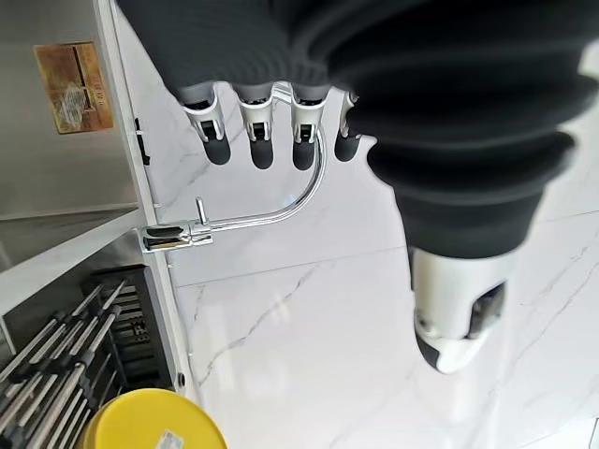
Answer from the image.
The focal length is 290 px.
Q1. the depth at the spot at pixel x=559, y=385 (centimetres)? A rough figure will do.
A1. 90 centimetres

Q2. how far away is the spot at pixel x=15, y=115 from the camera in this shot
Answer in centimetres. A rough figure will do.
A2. 38 centimetres

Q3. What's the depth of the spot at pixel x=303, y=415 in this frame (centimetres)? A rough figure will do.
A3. 70 centimetres

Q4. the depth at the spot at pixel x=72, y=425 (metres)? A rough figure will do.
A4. 0.32 metres

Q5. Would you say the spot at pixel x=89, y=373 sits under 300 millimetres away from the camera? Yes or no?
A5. no

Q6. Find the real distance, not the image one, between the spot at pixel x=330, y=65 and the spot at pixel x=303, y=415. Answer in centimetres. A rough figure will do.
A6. 78 centimetres

